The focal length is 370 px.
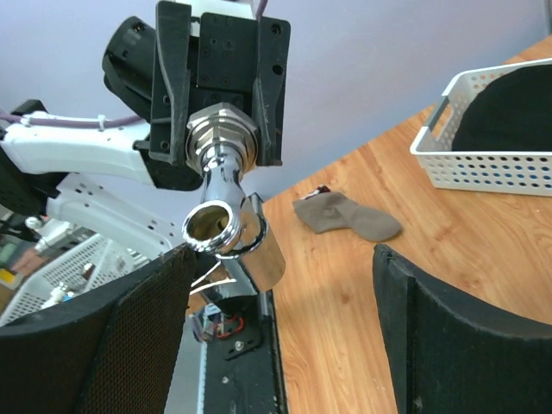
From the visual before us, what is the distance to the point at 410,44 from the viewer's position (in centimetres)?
70.3

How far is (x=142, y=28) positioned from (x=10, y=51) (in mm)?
496

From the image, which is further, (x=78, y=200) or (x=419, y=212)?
(x=419, y=212)

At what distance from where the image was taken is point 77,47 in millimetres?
662

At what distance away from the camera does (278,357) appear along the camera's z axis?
532 mm

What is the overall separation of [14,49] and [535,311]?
86.7cm

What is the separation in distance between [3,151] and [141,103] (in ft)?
0.686

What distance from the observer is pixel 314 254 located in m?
0.635

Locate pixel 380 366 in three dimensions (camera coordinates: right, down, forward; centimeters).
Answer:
(12.6, 19.0, 43.5)

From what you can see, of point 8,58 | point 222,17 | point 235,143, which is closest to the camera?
point 235,143

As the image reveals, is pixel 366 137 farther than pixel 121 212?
Yes

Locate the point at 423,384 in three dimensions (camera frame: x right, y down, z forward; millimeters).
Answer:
(37, 44, 89)

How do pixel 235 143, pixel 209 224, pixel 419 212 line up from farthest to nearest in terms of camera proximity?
pixel 419 212, pixel 235 143, pixel 209 224

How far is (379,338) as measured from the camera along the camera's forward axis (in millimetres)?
460

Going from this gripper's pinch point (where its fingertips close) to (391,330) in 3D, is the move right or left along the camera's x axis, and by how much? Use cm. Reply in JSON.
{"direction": "right", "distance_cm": 3.4}

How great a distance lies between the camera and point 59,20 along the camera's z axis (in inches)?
25.10

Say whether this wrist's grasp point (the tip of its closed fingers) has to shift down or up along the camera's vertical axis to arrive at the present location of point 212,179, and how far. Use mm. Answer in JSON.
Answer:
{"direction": "up", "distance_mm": 31}

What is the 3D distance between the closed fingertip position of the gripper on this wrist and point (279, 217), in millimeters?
619

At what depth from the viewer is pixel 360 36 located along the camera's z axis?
688 millimetres

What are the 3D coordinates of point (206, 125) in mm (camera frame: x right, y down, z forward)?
(-35, -42, 192)

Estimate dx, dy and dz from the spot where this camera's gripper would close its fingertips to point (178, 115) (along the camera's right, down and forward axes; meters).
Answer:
(-0.055, -0.067, 0.050)

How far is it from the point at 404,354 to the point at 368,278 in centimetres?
44.4

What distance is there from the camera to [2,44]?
0.652 meters

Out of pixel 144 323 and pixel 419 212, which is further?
pixel 419 212

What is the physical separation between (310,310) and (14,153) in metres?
0.429

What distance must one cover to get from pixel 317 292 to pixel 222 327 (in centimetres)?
17.2

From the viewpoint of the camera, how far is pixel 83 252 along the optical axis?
99.4cm
